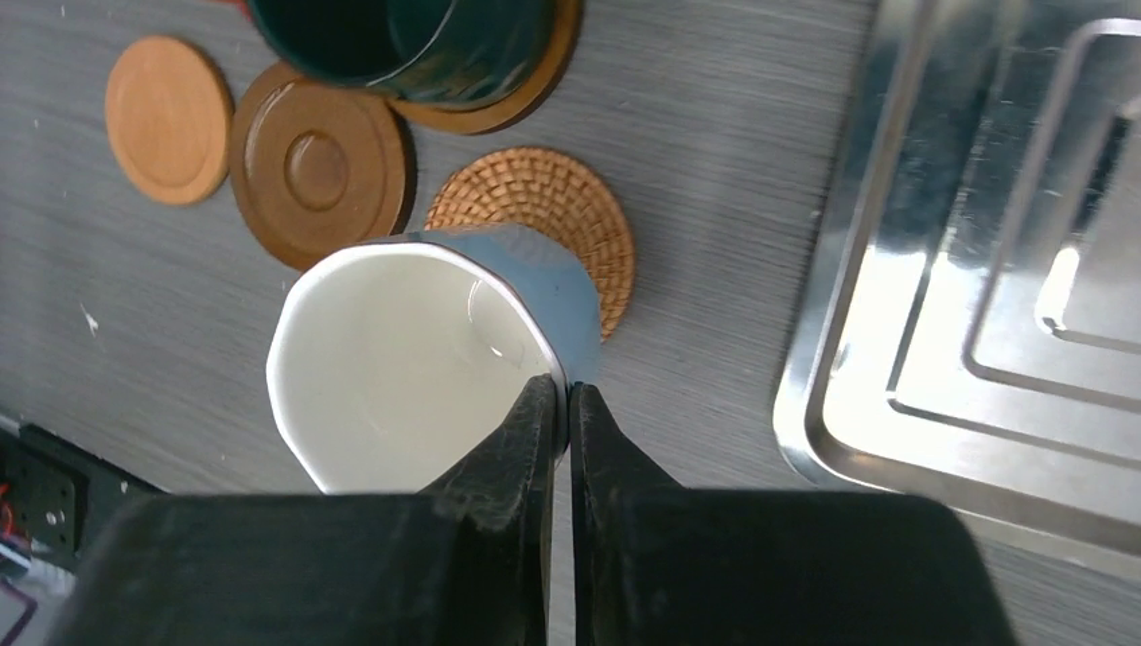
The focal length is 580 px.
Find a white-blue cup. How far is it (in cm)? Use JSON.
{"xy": [433, 315], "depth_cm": 18.5}
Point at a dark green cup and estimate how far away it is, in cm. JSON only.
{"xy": [442, 53], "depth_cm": 18.5}
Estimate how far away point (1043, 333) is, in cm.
22.3
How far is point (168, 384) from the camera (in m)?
0.375
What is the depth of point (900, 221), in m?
0.228
